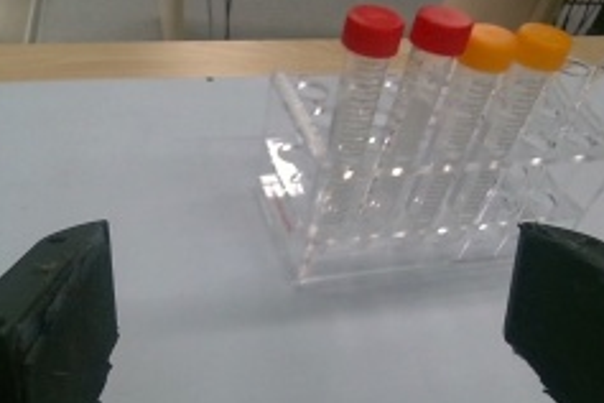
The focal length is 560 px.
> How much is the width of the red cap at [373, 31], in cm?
1.9 cm
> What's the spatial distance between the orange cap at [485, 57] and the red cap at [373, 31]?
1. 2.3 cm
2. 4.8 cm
2.
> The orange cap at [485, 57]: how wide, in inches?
0.7 in
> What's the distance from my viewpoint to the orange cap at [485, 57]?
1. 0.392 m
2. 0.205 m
2.
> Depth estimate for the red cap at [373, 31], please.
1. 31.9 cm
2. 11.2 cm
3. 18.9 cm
3.
